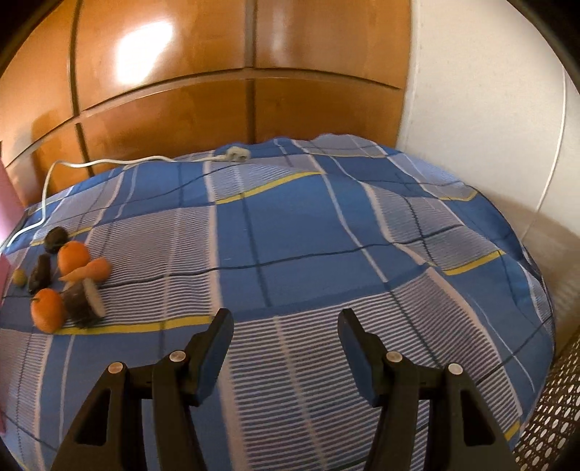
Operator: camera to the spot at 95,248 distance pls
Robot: 18.8 cm
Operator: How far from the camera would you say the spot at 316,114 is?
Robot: 41.9 cm
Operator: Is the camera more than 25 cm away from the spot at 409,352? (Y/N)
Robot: N
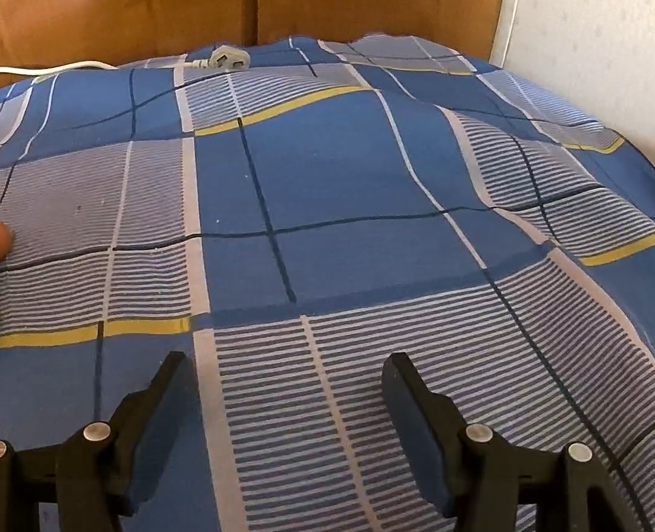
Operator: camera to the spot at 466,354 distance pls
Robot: 13.9 cm
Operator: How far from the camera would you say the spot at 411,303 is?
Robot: 15.4 cm
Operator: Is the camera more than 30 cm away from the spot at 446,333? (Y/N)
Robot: N
